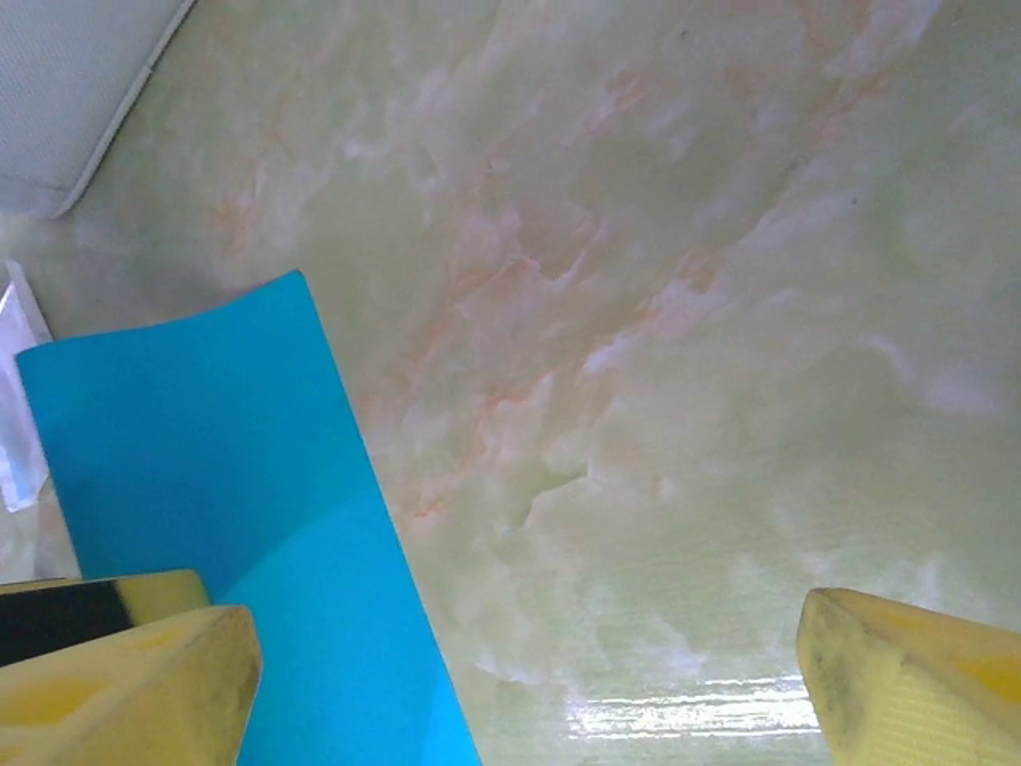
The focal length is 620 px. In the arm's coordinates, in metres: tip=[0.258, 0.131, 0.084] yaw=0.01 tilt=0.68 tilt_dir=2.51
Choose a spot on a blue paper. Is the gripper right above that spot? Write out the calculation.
Blue paper: pixel (203, 446)
Going straight down, the gripper lands at: (685, 515)
Gap right in the image ≈ -0.175 m
Gap up in the image ≈ 0.011 m
Image right, in the arm's axes = (cos(yaw), sin(yaw)) = (cos(0.01), sin(0.01)) = (1.000, 0.010)
Image up, in the arm's axes = (-sin(yaw), cos(yaw)) = (-0.010, 1.000)
Move = gap right · image right + gap up · image up = -0.175 · (1.000, 0.010) + 0.011 · (-0.010, 1.000) = (-0.175, 0.009) m
Target = tip + move = (0.258, 0.131) + (-0.175, 0.009) = (0.083, 0.140) m
Length of the move = √((-0.175)² + 0.009²) = 0.175 m
Lined up (within 0.02 m)? 0.175 ≥ 0.02, so no
